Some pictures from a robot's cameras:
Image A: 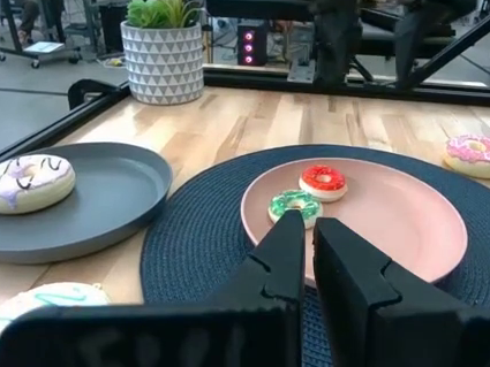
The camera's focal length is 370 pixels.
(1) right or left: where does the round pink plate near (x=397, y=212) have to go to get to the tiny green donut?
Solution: left
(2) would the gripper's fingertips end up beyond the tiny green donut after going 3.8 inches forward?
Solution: no
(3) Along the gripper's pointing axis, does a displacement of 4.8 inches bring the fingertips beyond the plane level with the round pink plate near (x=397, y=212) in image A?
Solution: no
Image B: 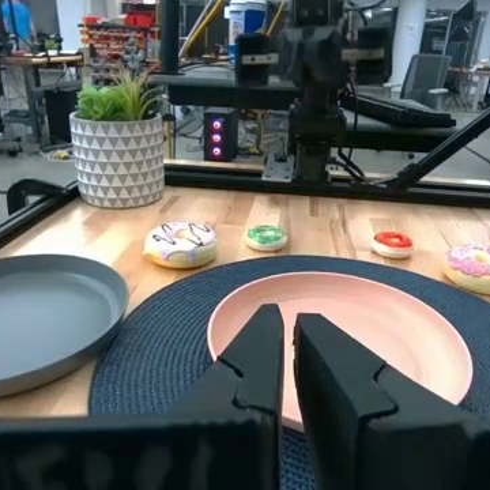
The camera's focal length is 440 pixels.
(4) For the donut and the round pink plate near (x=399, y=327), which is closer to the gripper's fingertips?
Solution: the round pink plate
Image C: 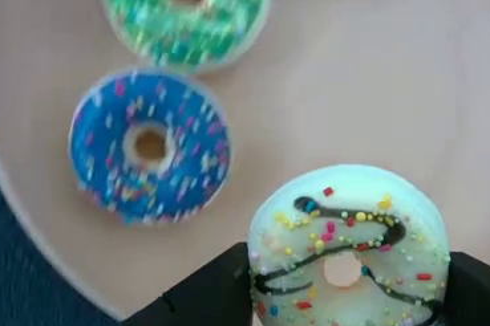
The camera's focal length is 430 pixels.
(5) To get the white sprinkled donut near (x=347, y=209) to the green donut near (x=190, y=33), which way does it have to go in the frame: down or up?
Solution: up
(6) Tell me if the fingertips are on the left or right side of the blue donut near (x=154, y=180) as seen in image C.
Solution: right
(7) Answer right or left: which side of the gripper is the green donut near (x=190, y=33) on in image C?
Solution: left
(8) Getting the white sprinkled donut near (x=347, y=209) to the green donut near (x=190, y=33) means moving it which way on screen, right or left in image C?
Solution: left
